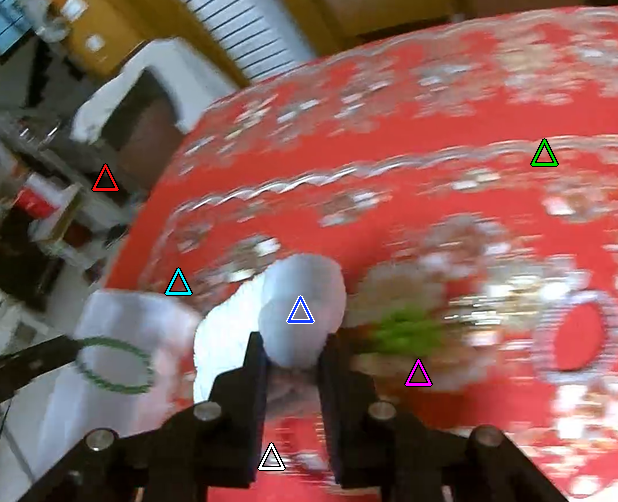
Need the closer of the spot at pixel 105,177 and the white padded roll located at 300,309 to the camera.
white padded roll located at 300,309
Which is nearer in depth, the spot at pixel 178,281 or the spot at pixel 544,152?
spot at pixel 544,152
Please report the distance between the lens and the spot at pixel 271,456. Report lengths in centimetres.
21.9
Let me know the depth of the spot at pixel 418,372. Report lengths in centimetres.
20.5
